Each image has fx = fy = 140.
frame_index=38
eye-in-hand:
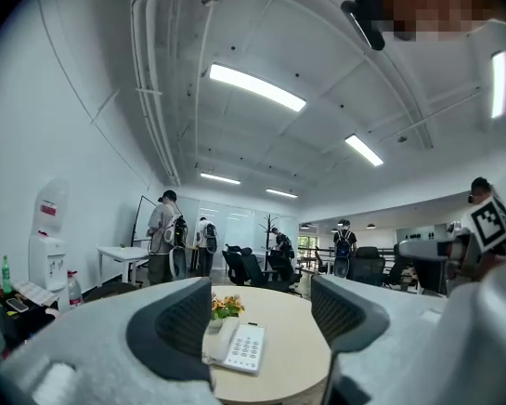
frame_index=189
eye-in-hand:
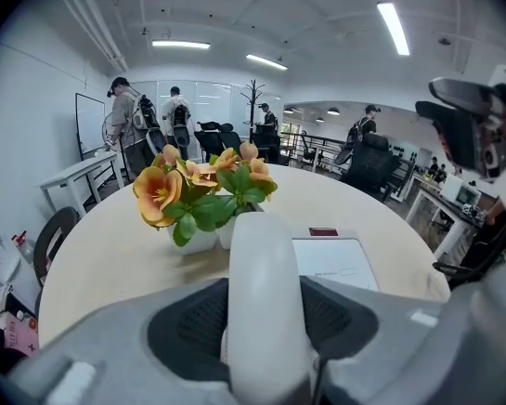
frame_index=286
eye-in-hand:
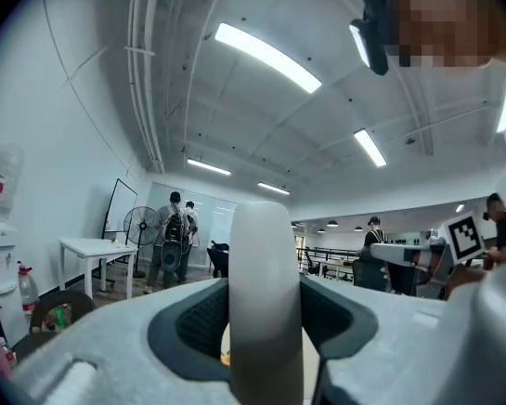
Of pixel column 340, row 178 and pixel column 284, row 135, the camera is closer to pixel column 284, row 135.
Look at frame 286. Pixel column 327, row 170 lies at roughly 14 ft from the camera.
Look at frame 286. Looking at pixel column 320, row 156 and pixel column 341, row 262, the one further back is pixel column 320, row 156.
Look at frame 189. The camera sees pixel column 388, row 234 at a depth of 1 ft.
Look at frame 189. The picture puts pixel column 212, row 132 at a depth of 6 ft.
